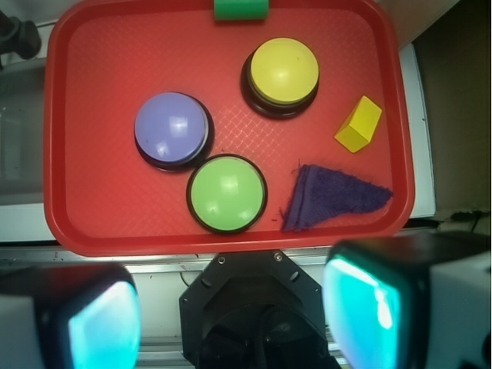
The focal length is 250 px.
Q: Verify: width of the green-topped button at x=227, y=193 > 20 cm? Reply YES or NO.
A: NO
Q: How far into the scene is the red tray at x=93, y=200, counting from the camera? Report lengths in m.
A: around 0.277 m
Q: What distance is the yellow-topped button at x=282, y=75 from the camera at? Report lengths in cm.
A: around 25.1 cm
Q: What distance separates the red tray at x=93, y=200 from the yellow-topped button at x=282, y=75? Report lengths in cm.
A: around 24.2 cm
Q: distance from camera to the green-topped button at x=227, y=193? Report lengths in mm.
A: around 246 mm
